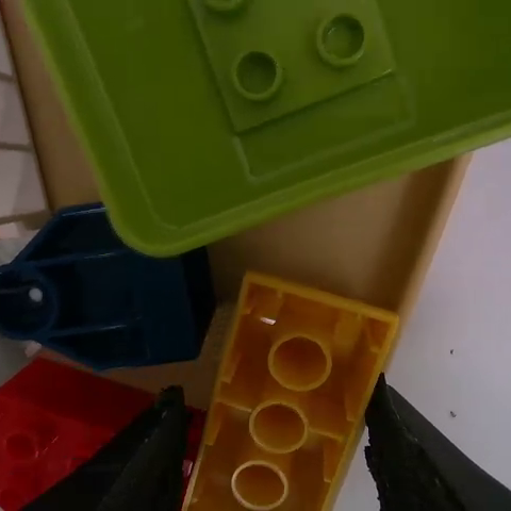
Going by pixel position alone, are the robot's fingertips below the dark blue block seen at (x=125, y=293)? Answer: yes
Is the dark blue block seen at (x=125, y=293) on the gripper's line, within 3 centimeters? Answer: no
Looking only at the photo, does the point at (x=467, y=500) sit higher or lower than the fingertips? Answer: lower
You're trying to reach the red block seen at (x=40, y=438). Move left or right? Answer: left
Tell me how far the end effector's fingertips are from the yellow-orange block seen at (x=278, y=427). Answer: 0.4 centimeters
